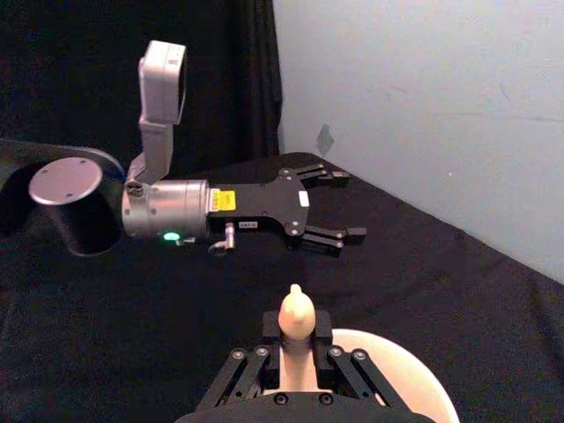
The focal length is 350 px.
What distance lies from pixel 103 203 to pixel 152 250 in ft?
0.714

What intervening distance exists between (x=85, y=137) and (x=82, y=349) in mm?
618

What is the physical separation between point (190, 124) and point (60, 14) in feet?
1.128

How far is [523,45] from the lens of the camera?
0.384 m

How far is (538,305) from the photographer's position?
376 mm

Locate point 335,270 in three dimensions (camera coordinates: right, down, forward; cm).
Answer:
(7.2, 7.7, 45.3)

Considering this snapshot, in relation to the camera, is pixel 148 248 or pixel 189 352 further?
pixel 148 248

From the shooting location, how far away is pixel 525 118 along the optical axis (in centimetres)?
40.2

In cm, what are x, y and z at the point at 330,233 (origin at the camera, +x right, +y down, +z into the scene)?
(4.5, 2.0, 31.9)

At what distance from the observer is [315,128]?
0.817 m

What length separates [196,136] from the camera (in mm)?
921

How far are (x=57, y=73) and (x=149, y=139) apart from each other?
67.2cm

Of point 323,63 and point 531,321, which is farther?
point 323,63

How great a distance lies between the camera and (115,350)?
349mm

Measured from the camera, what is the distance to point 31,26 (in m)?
0.695

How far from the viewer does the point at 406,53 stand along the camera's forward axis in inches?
20.78

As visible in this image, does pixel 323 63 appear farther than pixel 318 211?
Yes

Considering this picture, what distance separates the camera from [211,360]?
0.336 metres

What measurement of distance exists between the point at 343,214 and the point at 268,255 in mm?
163

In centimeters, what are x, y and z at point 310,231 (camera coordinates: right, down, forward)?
(2.8, 1.8, 32.1)

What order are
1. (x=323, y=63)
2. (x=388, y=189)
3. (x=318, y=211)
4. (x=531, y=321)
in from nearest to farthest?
1. (x=531, y=321)
2. (x=318, y=211)
3. (x=388, y=189)
4. (x=323, y=63)

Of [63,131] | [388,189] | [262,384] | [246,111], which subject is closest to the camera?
[262,384]

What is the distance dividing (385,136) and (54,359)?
1.865ft
